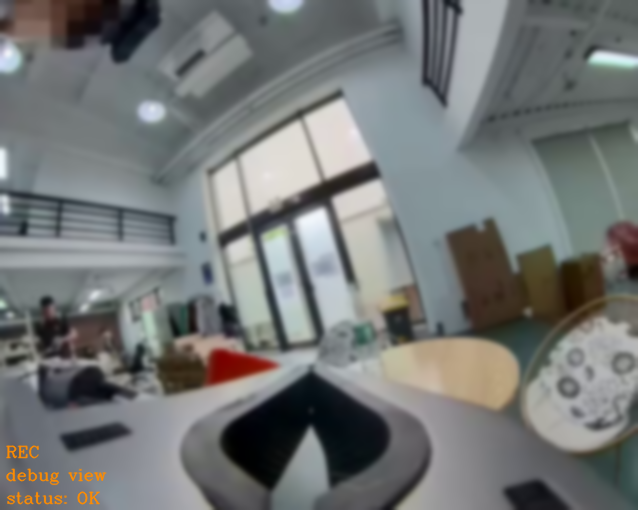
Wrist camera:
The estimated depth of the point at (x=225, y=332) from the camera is 3.4 meters.
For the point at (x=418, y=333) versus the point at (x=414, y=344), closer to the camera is the point at (x=414, y=344).
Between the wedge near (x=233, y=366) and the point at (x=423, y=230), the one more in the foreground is the wedge near (x=233, y=366).
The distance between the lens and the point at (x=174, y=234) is 4.4 meters.
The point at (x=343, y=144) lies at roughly 3.4 meters from the camera.
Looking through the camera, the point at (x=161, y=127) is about 3.4 meters away.
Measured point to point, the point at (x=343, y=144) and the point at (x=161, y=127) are 3.9 meters apart.
